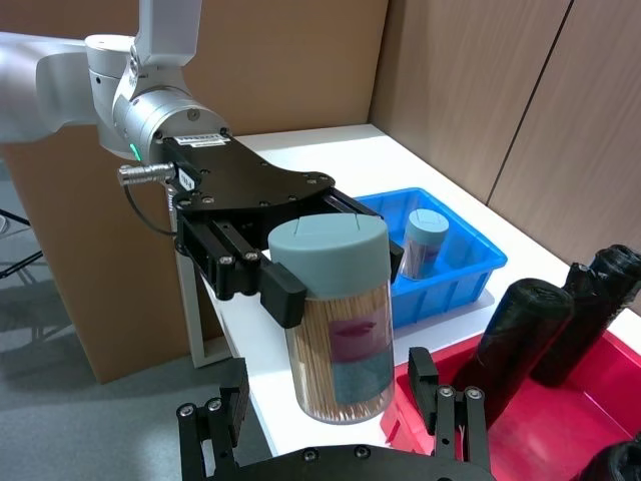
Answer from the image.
Prompt: hey which is further back, the surface at <488, 394> or the surface at <147, 262>
Response: The surface at <147, 262>

Prompt: ok so the surface at <264, 394> and the surface at <86, 223>, which one is further away from the camera in this shot
Response: The surface at <86, 223>

Prompt: Which is the more distant of the surface at <227, 80> and the surface at <50, 34>?
Response: The surface at <227, 80>

Prompt: Is the surface at <46, 147> more distant from the camera than 0.3 m? Answer yes or no.
Response: Yes

Prompt: Quick check: how far is the surface at <264, 394> from the surface at <227, 80>? (Unit: m) No need to be exact.
Response: 0.59 m

